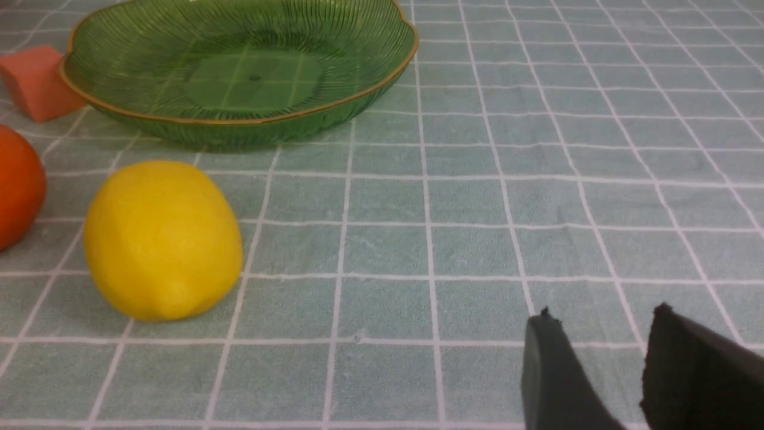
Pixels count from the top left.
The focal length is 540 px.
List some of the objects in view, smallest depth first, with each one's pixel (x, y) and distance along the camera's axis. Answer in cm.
yellow lemon: [161, 241]; 23.1 cm
red block: [32, 79]; 36.2 cm
green oval plate: [209, 74]; 44.2 cm

